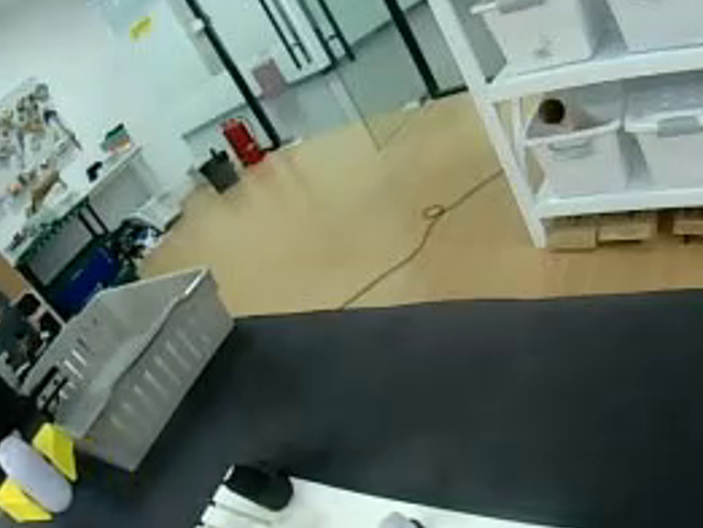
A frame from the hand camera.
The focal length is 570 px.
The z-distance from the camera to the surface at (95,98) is 459 centimeters.
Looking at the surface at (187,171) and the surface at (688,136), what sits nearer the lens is the surface at (688,136).
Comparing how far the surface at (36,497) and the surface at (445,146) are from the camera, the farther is the surface at (445,146).
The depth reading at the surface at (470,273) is 190 centimeters.
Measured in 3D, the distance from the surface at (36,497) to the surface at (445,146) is 287 centimeters.
